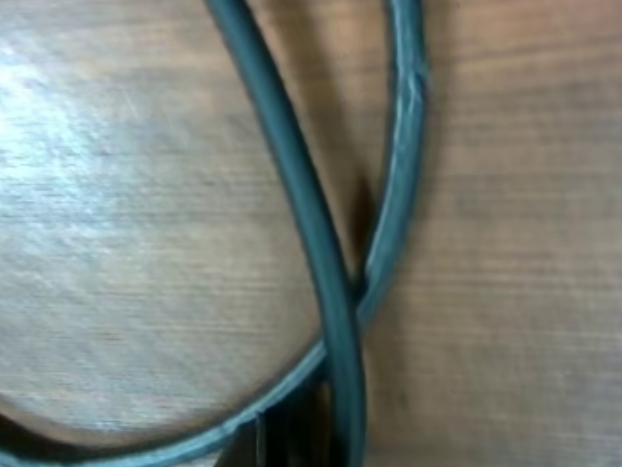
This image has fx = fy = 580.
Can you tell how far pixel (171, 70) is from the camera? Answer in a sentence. That's 9.4 centimeters.
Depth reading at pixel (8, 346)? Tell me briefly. 10.6 centimeters or so.
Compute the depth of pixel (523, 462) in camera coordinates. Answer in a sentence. It's roughly 9.7 centimeters from the lens.
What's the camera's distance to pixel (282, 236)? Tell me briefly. Close to 9.6 centimeters.
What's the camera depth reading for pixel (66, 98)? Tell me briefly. 9.7 centimeters, roughly.
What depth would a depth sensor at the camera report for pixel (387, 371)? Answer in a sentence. It's about 9.7 centimeters away.
